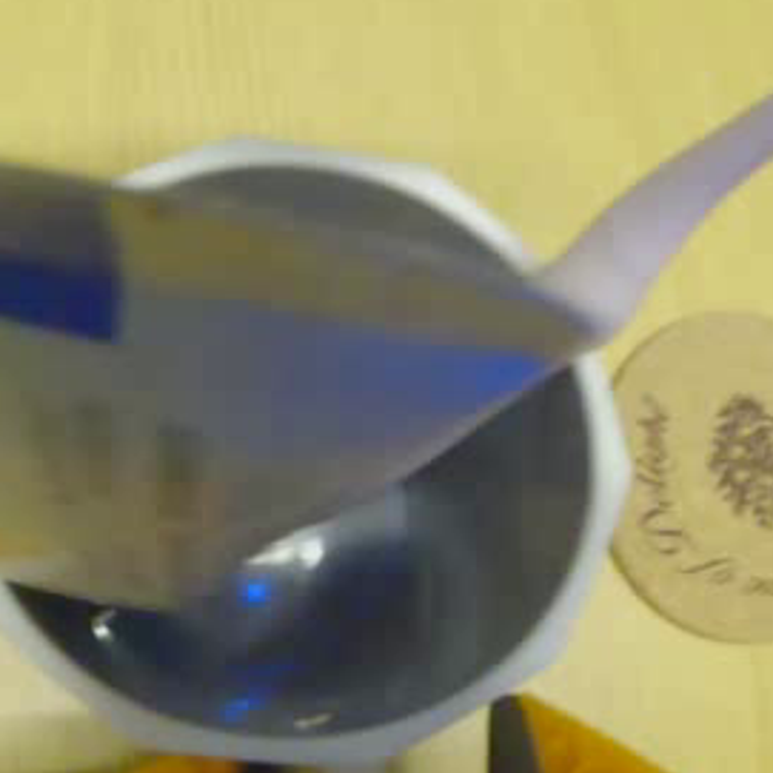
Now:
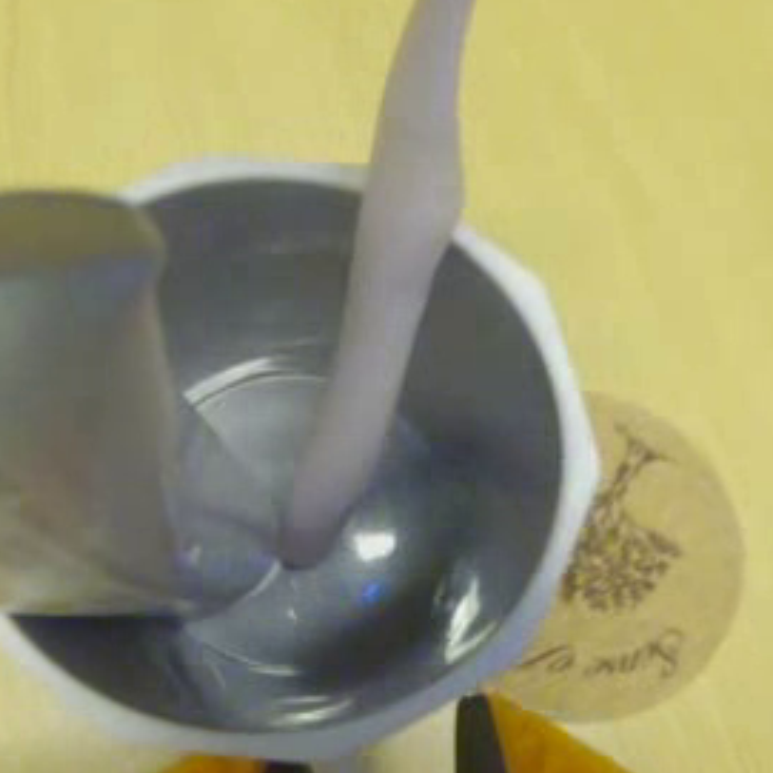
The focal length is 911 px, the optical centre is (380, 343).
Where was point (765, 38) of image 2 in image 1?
out of view
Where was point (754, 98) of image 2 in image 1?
out of view
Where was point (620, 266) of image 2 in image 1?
out of view
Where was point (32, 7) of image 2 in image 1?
out of view
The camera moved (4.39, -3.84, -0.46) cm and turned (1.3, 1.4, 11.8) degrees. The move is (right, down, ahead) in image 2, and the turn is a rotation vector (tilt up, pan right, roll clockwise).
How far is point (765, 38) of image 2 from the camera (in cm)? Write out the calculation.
In image 1: out of view, so can't triangulate
Depth by eye ≈ 33.3 cm
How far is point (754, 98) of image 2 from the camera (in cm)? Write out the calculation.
In image 1: out of view, so can't triangulate
Depth by eye ≈ 31.6 cm
